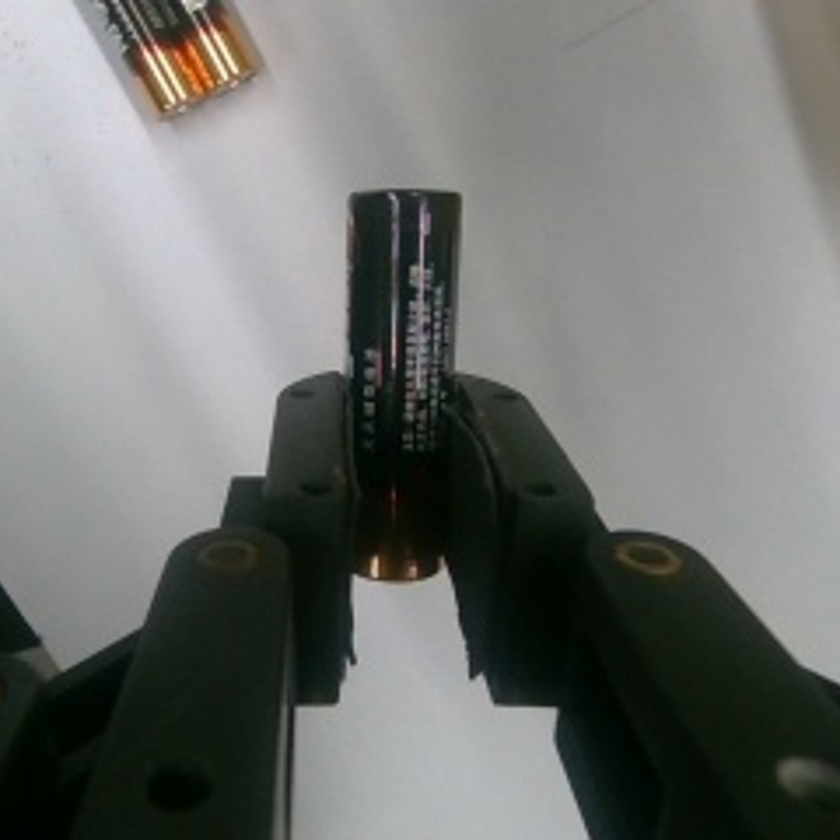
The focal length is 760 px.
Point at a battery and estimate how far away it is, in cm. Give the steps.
Position in the image: (400, 376)
Edges: (406, 190), (406, 579)
Size in pixels = 579 - 190 = 389 px
Actual size ~ 5.2 cm
Distance from the camera = focal length * actual size / size in pixels = 760 * 5.2 / 389 = 10.2 cm
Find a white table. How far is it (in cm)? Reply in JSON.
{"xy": [677, 351], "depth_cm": 21.7}
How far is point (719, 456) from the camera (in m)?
0.225
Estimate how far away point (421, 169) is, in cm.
20.3
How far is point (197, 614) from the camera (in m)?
0.065
